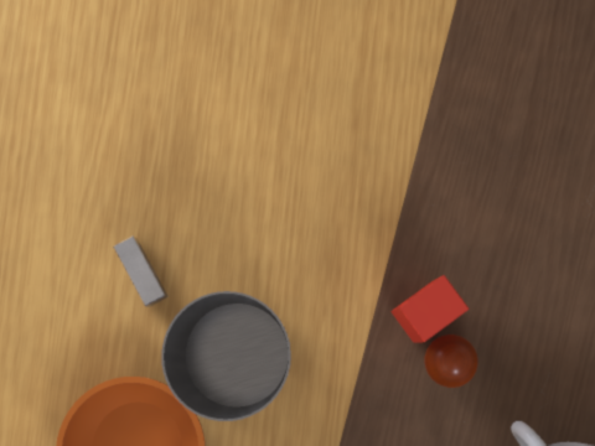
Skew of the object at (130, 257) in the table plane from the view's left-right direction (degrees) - 61 deg
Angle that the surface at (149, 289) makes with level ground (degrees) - 0 deg
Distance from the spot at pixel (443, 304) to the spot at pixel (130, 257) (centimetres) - 24.0 cm
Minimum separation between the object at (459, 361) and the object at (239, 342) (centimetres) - 10.1 cm
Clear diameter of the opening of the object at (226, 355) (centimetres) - 8.4 cm
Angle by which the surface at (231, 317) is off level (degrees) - 0 deg
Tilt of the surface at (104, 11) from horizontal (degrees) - 0 deg
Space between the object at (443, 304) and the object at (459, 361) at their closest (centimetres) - 0.7 cm
